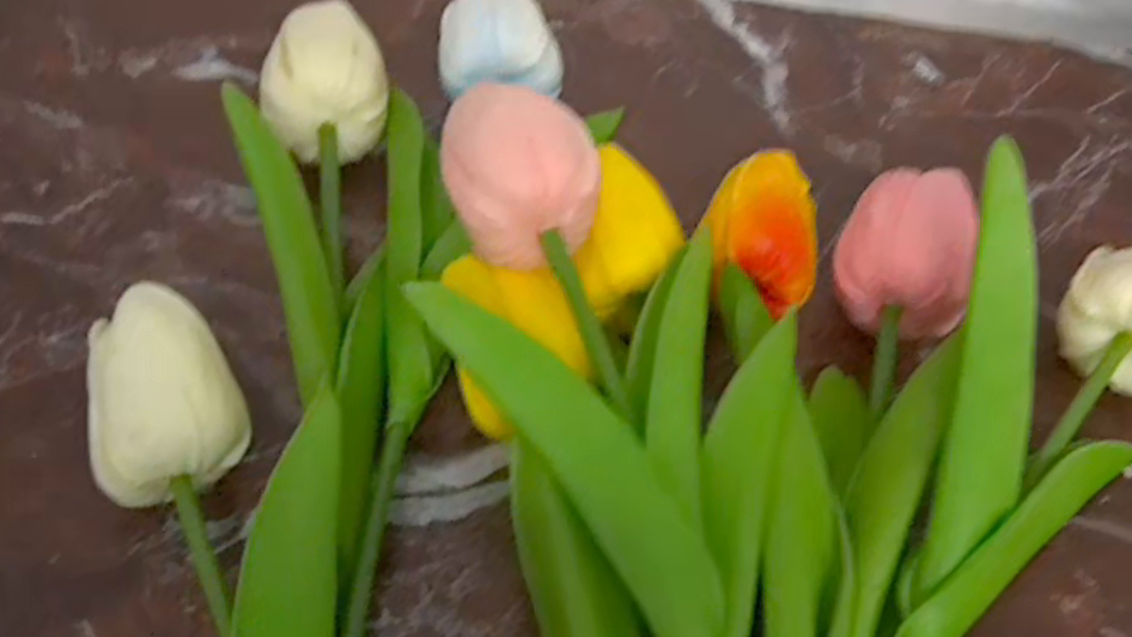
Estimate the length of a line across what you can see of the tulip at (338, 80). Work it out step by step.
Real size ~ 3.5 cm
Edge pixels: (260, 80), (390, 80)
Size in the image = 390 - 260 = 130 px
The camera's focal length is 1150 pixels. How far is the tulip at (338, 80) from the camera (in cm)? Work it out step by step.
Depth = focal length * real size / size in the image = 1150 * 3.5 / 130 = 31.0 cm
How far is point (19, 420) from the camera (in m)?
0.28
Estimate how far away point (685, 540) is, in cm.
23.9
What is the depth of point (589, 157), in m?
0.26
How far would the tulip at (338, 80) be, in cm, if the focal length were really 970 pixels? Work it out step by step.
Depth = focal length * real size / size in the image = 970 * 3.5 / 130 = 26.1 cm
